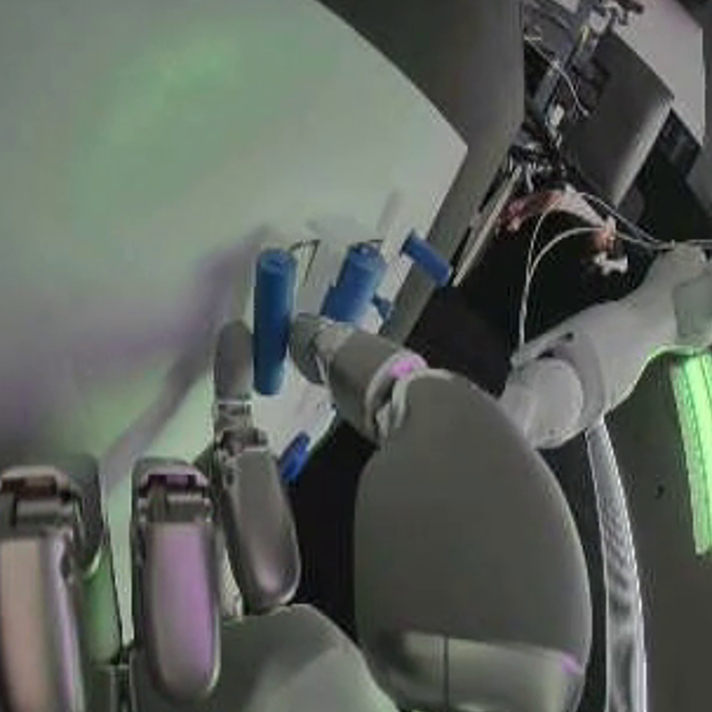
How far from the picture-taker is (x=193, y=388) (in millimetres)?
122

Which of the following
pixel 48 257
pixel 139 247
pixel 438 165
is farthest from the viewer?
pixel 438 165

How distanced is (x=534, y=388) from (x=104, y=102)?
1.347 ft

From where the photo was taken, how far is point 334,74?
101 millimetres

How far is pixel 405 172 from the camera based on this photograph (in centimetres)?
19.7

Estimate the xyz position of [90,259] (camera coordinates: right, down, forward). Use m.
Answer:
(-0.062, -0.022, 0.058)

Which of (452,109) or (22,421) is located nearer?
(22,421)

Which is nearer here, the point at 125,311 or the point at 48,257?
the point at 48,257

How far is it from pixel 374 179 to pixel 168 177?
0.394 feet

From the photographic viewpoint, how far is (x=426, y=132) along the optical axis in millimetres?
192

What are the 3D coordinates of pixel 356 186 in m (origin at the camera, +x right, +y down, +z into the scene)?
(0.002, -0.068, 0.155)

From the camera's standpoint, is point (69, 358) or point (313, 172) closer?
point (69, 358)

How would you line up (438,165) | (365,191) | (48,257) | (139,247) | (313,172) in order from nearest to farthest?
(48,257) < (139,247) < (313,172) < (365,191) < (438,165)

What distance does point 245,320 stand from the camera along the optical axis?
13.2 centimetres

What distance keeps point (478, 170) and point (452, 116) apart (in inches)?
8.92

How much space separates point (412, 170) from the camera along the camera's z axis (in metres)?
0.205

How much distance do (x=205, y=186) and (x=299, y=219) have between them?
53 millimetres

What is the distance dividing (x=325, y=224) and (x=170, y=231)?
8.3 centimetres

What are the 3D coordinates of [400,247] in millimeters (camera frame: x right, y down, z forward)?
(38, -72, 264)

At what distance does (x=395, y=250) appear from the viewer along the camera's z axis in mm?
260

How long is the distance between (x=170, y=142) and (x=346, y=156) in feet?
0.281

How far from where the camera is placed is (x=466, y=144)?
293 millimetres

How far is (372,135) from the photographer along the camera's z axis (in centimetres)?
14.2
